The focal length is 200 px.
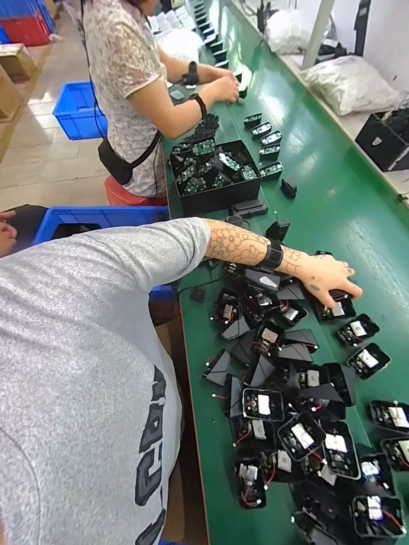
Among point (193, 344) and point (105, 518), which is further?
point (193, 344)

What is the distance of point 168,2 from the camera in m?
1.507

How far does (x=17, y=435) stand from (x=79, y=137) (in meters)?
1.575

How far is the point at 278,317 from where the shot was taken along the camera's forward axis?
17.16 inches

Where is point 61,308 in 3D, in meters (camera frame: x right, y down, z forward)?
(-0.121, 0.030, 0.168)

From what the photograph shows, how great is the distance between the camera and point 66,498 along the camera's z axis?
13.8cm

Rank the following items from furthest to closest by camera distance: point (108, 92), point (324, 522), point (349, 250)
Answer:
point (108, 92), point (349, 250), point (324, 522)

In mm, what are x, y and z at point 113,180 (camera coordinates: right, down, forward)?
(-473, -476, 1036)

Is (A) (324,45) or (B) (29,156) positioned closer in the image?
(A) (324,45)

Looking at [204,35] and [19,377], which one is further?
[204,35]

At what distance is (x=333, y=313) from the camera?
1.454ft

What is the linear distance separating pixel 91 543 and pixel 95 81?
1.033 metres

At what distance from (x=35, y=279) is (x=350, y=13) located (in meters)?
1.878

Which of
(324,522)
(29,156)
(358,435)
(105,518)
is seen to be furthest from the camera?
(29,156)

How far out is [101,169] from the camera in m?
1.846

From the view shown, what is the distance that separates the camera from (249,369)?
0.409m

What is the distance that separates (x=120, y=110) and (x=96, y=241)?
2.384ft

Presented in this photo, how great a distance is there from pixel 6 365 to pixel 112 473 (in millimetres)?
136

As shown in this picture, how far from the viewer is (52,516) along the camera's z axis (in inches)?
5.11

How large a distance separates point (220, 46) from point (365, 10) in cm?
67.5

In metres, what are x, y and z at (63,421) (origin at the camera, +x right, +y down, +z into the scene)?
(-0.106, 0.112, 0.151)

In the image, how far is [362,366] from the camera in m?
0.396

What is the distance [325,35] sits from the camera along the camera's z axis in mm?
1091
